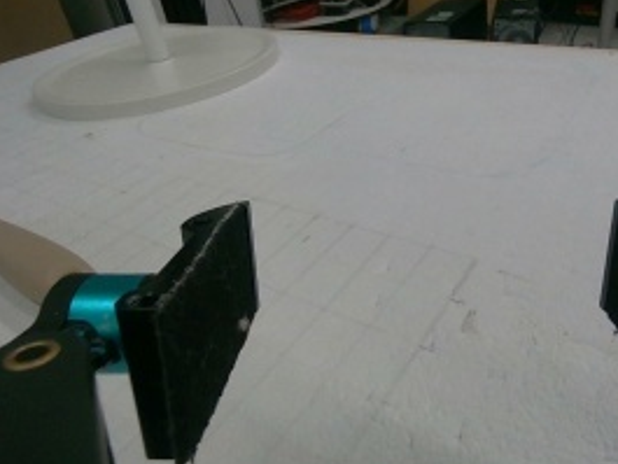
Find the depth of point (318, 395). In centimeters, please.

Roughly 15.7 centimeters.

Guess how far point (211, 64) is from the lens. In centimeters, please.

That's 43.6 centimeters.

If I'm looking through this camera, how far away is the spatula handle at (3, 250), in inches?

That's 9.3 inches.

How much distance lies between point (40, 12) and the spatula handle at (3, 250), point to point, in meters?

The distance is about 1.886 meters.

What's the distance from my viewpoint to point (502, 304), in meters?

0.170 meters, roughly.

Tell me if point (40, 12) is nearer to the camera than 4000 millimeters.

Yes.

